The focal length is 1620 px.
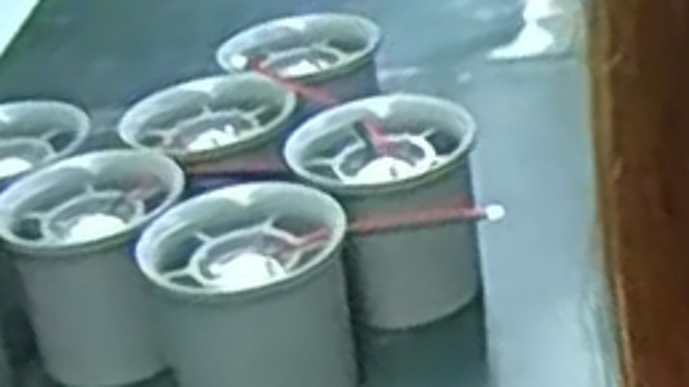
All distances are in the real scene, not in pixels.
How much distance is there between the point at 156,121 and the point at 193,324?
0.12 m

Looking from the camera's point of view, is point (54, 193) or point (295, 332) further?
point (54, 193)

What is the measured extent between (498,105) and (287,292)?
0.22 meters

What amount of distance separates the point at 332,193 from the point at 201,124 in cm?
8.7

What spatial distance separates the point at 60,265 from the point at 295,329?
7.4 centimetres

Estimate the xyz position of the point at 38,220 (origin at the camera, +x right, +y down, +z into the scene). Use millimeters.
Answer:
(-90, 8, 484)

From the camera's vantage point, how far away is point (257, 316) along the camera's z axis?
1.385 feet

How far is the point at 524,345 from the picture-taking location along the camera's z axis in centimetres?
47.3

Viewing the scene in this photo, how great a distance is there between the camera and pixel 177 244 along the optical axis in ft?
1.48

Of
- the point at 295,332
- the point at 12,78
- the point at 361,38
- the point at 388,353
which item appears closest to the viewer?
the point at 295,332

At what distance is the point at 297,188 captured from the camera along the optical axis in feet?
1.51

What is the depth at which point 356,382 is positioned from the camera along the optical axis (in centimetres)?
45.8

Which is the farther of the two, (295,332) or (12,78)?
(12,78)

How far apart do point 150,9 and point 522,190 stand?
348 mm

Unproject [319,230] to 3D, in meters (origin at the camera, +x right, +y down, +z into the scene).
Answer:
(-0.007, 0.010, 0.447)

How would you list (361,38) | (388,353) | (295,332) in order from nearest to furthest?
1. (295,332)
2. (388,353)
3. (361,38)

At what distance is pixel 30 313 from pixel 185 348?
0.06 meters

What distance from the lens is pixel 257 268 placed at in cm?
44.5

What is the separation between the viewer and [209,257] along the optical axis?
451mm

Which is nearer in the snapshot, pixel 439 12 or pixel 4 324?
pixel 4 324

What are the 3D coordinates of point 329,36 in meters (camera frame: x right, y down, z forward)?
(-0.005, -0.057, 0.584)

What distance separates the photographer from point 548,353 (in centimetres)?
46.5

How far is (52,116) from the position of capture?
550 mm
